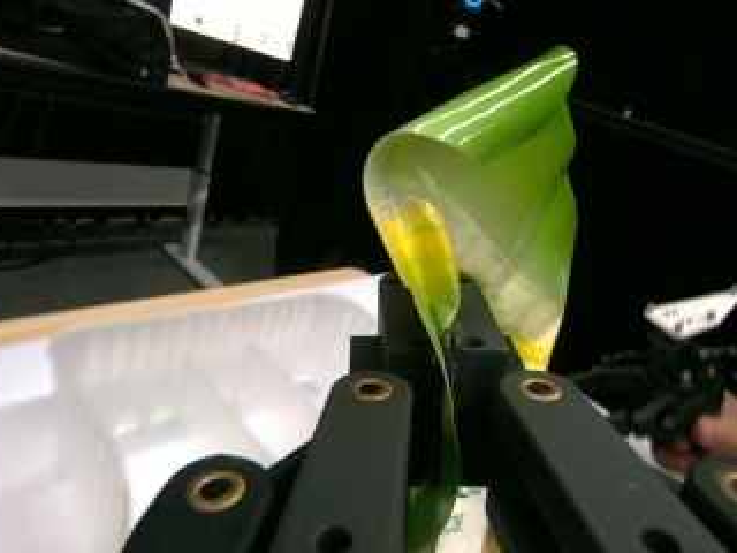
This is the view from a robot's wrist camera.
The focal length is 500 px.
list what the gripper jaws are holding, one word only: Wrapper
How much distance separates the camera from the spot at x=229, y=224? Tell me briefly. Approximately 239 centimeters.
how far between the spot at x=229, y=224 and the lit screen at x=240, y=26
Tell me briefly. 97 centimeters
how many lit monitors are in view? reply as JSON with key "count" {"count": 1}
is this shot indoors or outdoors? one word Indoors
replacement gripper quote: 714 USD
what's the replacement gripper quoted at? The replacement gripper is quoted at 714 USD.
